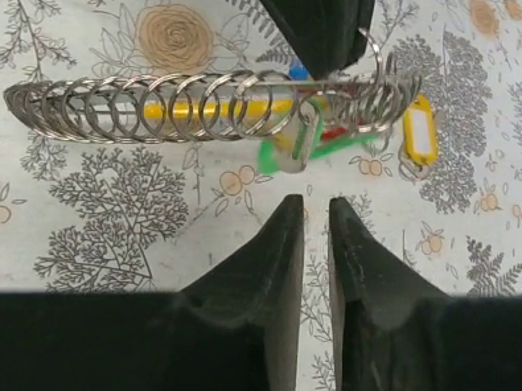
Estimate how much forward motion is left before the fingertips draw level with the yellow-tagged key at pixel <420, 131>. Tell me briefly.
5.3 in forward.
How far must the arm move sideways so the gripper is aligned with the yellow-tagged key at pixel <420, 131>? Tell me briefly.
2.6 in to the right, approximately.
